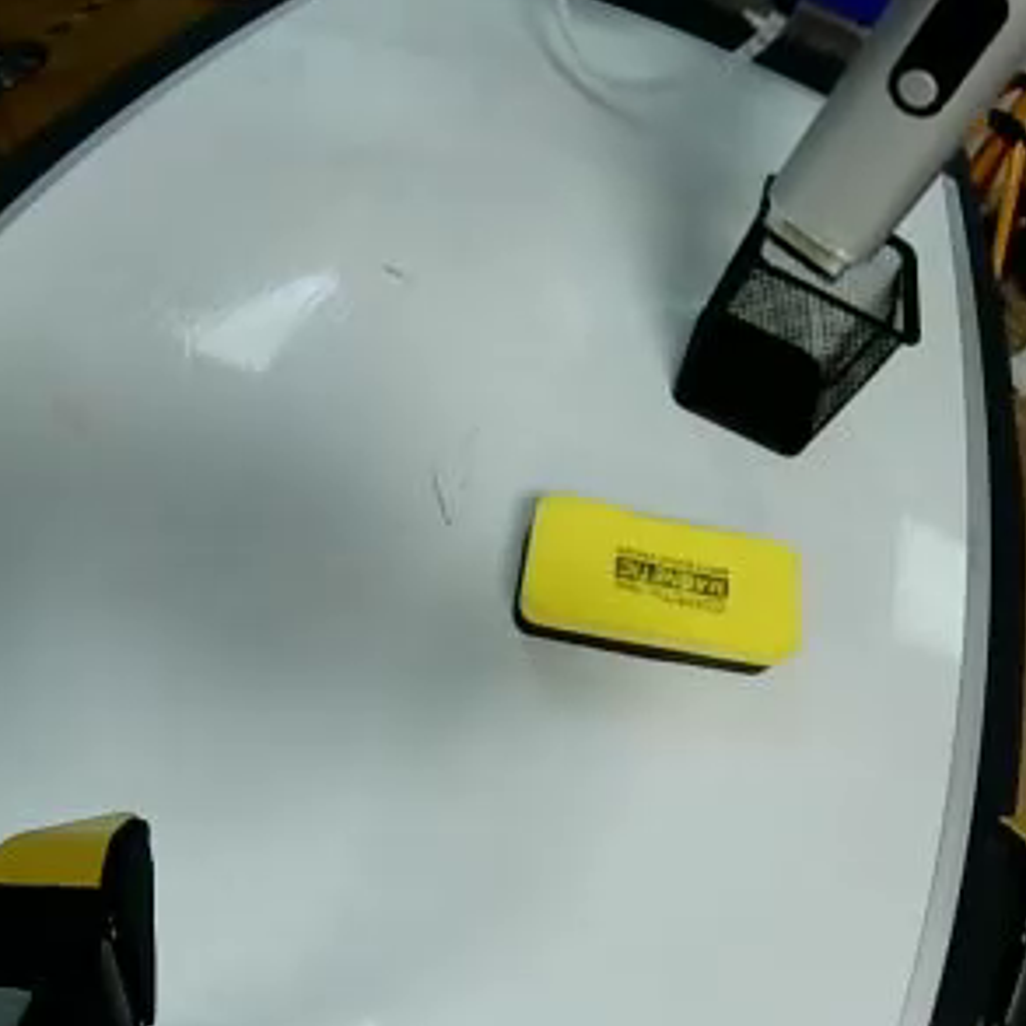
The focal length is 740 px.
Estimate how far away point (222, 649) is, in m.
0.244
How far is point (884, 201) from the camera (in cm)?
23.0
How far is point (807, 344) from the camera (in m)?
0.295
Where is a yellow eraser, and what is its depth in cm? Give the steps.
Location: (625, 583)
Opposite edges: (528, 559), (799, 614)
Size in the image = √((799 - 528)² + (614 - 559)²) = 277 px
Actual size ≈ 10.8 cm
Depth = focal length · actual size / size in the image = 740 · 10.8 / 277 = 28.9 cm
